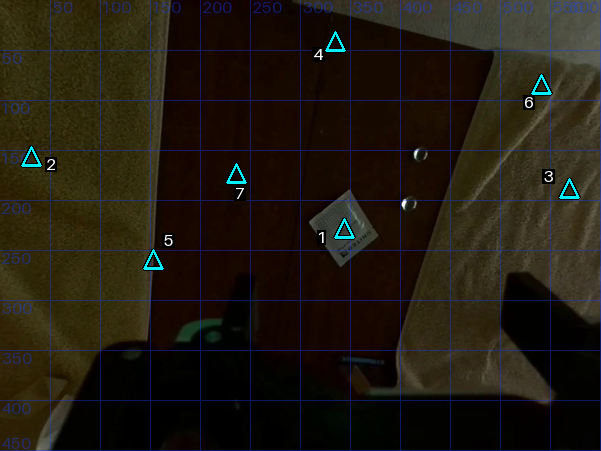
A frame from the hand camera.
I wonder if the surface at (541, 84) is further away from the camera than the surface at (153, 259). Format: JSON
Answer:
{"value": true}
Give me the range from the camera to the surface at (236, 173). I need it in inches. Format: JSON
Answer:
{"value_in": 20}
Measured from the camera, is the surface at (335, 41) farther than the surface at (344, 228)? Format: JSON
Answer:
{"value": false}
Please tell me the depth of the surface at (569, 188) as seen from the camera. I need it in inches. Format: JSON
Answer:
{"value_in": 27}
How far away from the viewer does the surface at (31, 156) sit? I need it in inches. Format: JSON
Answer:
{"value_in": 16}
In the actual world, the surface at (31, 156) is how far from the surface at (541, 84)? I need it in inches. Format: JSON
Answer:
{"value_in": 23}
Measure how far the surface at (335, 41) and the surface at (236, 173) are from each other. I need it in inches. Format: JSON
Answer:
{"value_in": 7}
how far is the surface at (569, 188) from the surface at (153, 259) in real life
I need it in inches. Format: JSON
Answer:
{"value_in": 23}
